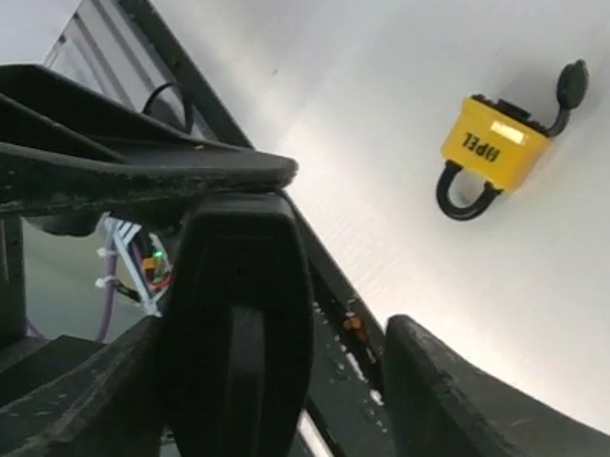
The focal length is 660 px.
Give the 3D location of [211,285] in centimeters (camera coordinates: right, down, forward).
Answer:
(-1.8, 1.1, 12.3)

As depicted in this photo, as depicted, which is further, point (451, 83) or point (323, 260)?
point (323, 260)

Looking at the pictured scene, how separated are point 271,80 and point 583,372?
0.301m

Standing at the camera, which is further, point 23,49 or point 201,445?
point 23,49

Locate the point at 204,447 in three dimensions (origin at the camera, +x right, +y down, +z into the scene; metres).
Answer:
(-0.021, 0.044, 0.132)

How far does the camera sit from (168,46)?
0.594 metres

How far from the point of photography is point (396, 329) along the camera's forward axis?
0.446 feet

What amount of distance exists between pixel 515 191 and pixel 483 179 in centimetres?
1.8

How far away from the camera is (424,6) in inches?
16.82

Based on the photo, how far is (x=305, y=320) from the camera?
124mm

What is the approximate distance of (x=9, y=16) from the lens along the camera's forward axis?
67.3 centimetres

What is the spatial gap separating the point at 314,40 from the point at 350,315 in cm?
20.3

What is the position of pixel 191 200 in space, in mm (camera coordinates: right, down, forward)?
(-23, -6, 135)

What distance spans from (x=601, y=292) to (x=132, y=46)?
473mm

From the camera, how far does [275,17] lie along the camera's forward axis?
511 millimetres

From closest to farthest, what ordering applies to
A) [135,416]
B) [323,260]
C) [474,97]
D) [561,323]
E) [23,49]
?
[135,416] → [561,323] → [474,97] → [323,260] → [23,49]

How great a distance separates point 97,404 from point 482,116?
0.299 m

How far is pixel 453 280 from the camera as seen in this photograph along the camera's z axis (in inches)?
14.72

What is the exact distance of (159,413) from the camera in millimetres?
134

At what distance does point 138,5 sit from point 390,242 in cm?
39.3

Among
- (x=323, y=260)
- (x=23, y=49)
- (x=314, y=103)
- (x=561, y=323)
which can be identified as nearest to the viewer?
(x=561, y=323)

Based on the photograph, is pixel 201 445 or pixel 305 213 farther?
pixel 305 213

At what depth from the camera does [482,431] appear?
0.082 meters
